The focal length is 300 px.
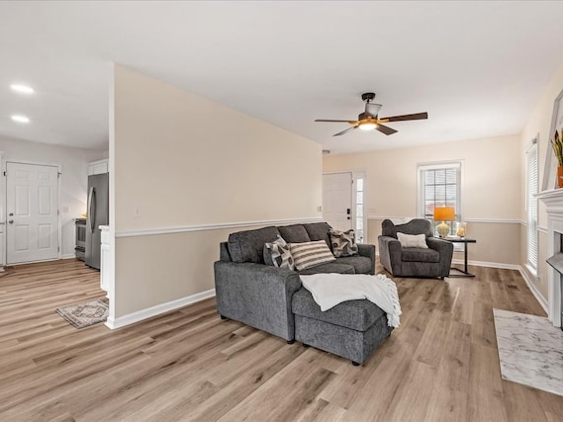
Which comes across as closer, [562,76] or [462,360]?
[462,360]

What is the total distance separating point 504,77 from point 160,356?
169 inches

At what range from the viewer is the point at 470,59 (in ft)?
9.10

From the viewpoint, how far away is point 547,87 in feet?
11.0

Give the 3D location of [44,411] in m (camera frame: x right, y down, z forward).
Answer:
(-1.41, 1.19, 1.78)

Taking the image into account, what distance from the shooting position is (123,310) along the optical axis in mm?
3012

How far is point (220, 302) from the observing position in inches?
124

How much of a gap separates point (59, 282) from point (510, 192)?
7966 millimetres

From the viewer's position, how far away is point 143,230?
3.18 m

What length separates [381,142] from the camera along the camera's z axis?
242 inches

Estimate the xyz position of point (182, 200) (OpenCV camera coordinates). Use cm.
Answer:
(-119, -13, 360)

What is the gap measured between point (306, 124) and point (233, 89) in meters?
1.70

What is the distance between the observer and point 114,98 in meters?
2.92

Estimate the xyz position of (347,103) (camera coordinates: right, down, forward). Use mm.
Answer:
(877, -1428, 3928)

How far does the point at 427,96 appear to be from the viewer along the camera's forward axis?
3682 mm

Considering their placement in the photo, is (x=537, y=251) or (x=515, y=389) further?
(x=537, y=251)

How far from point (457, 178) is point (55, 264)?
27.5ft

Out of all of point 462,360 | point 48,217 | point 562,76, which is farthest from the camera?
point 48,217

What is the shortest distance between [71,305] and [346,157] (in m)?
6.26

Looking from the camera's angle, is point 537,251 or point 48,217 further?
point 48,217

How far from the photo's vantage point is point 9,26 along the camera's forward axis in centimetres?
232

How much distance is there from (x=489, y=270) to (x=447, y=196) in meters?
1.63

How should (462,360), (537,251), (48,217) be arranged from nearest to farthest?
(462,360), (537,251), (48,217)
